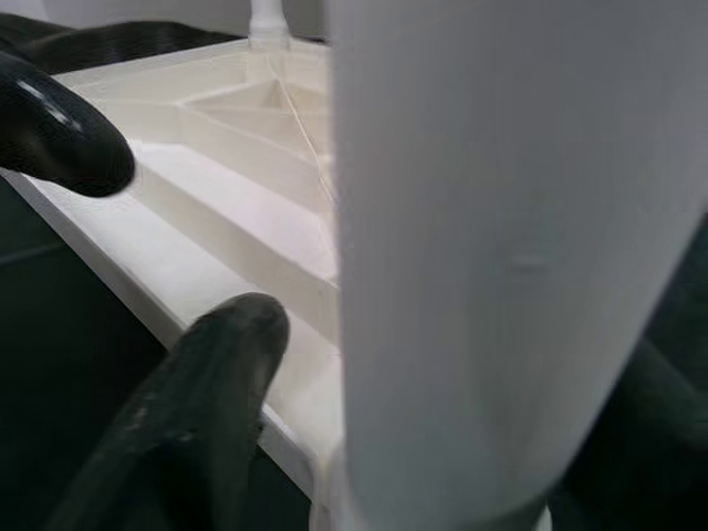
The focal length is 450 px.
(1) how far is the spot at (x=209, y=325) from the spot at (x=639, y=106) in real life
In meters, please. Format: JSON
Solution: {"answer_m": 0.07}
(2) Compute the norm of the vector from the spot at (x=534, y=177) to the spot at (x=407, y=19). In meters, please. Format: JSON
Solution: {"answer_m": 0.02}
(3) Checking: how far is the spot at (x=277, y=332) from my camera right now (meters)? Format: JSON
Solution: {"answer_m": 0.09}
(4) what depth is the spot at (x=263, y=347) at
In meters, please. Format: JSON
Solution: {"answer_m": 0.08}
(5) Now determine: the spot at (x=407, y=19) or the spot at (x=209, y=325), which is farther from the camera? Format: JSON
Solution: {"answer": "spot at (x=209, y=325)"}
